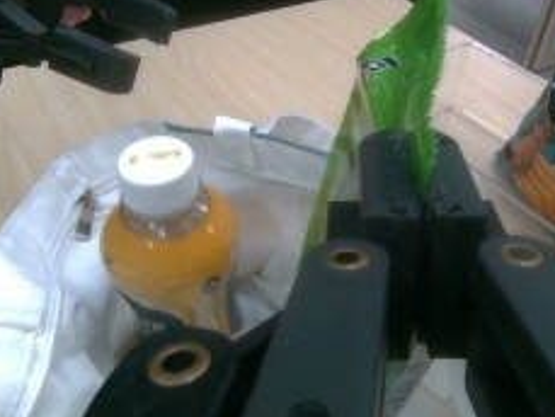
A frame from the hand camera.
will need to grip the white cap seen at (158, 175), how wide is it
~1.1 inches.
